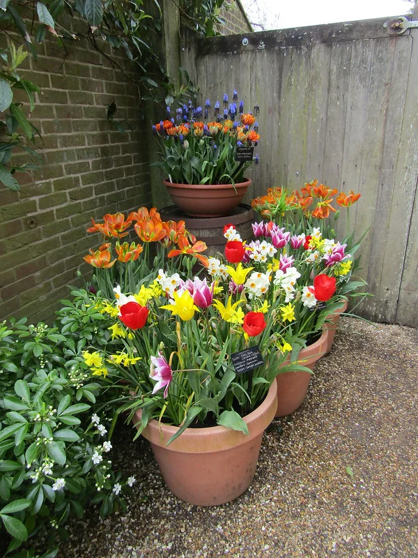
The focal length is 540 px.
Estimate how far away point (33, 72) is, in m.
2.398
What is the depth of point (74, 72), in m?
2.665
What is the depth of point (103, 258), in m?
2.107
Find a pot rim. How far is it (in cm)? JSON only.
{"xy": [214, 433], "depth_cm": 177.3}
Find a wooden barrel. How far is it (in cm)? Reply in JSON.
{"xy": [213, 226], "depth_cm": 266.9}
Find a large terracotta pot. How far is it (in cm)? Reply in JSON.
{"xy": [210, 456], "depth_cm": 184.2}
